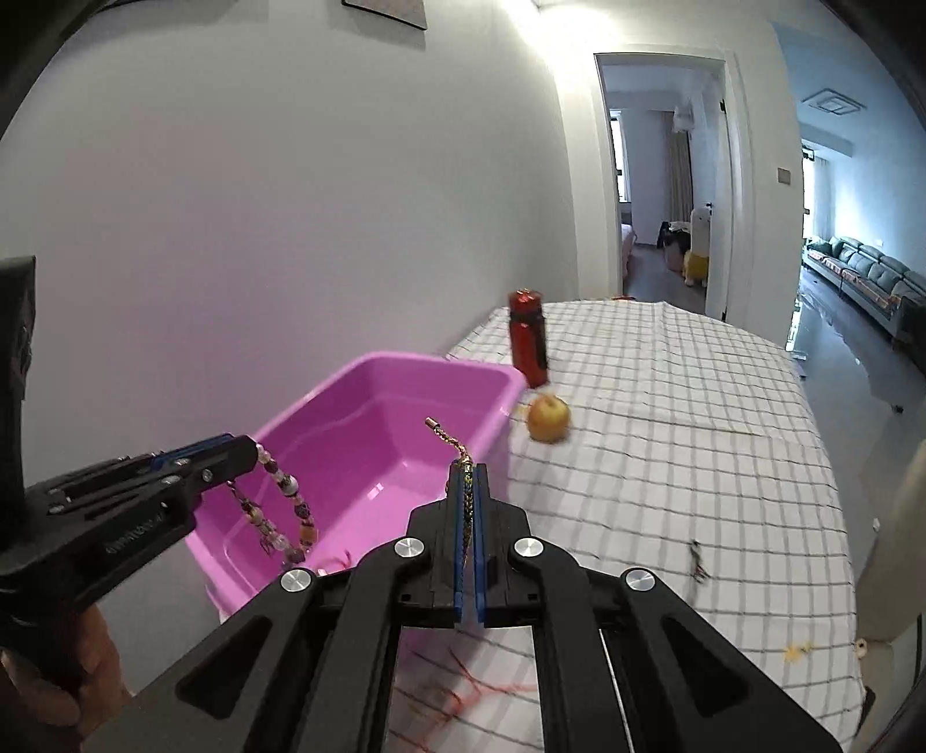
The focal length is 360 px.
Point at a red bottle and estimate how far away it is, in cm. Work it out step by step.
Position in the image: (528, 328)
Edges: (524, 289), (531, 387)
Size in pixels = sqrt((531 - 524)^2 + (387 - 289)^2) = 98 px
Physical size ≈ 18.9 cm
Distance = focal length * physical size / size in pixels = 360 * 18.9 / 98 = 69.4 cm
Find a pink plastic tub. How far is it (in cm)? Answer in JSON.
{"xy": [364, 459], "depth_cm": 50.6}
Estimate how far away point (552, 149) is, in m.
1.437
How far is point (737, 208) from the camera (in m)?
1.462
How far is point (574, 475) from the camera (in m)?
0.491
